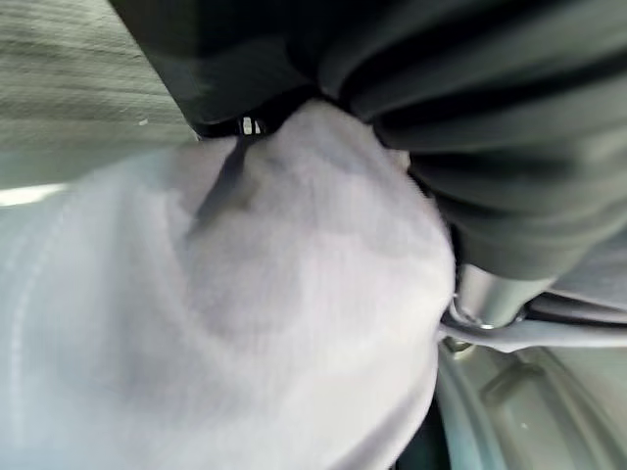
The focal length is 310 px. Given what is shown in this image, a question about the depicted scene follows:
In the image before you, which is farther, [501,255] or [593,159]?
[501,255]

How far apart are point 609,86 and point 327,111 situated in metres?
0.044

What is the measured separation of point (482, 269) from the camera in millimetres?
63

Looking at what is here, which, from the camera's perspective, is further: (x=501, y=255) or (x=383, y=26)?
(x=501, y=255)

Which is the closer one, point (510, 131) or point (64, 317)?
point (510, 131)

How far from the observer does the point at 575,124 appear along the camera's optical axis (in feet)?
0.112

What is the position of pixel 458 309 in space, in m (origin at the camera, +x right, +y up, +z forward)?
(0.036, -0.015, 0.079)

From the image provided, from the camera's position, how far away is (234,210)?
0.062 meters

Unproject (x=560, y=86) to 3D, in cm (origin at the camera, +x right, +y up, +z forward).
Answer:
(2.6, 1.8, 3.2)

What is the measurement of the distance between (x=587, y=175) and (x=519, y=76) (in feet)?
0.054

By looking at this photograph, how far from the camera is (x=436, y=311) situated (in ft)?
0.244

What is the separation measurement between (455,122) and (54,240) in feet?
0.237

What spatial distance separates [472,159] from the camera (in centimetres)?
4.6

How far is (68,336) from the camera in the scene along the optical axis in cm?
6.3

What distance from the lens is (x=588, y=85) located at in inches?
1.24

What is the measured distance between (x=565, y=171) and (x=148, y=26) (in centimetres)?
6.7

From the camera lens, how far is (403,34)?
3.6cm

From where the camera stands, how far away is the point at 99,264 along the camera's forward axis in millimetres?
60

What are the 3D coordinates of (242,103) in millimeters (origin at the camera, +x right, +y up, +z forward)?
(-17, 33, 68)

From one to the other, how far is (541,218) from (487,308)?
3.4 cm

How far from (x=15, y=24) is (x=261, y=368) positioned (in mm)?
546
